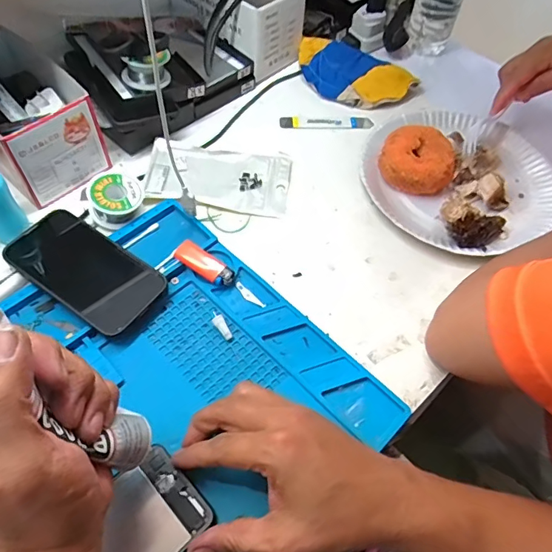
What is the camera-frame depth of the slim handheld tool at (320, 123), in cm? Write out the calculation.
Edge pixels: (279, 122), (373, 122)
Physical size across the view ≈ 11.7 cm
Size in pixels = 373 − 279 = 94 px
Focal length ≈ 470 px
Distance = focal length × physical size ÷ size in pixels = 470 × 11.7 ÷ 94 = 58.5 cm
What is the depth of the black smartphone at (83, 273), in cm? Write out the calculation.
Edge pixels: (26, 230), (142, 314)
Physical size across the view ≈ 13.1 cm
Size in pixels = √((142 − 26)² + (314 − 230)²) = 143 px
Distance = focal length × physical size ÷ size in pixels = 470 × 13.1 ÷ 143 = 43.1 cm
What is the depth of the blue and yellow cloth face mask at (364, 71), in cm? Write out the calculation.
Edge pixels: (302, 37), (418, 85)
Physical size across the view ≈ 16.3 cm
Size in pixels = √((418 − 302)² + (85 − 37)²) = 126 px
Distance = focal length × physical size ÷ size in pixels = 470 × 16.3 ÷ 126 = 60.8 cm
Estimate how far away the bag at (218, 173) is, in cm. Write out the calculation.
Edge pixels: (148, 168), (289, 187)
Physical size across the view ≈ 15.6 cm
Size in pixels = √((289 − 148)² + (187 − 168)²) = 142 px
Distance = focal length × physical size ÷ size in pixels = 470 × 15.6 ÷ 142 = 51.6 cm
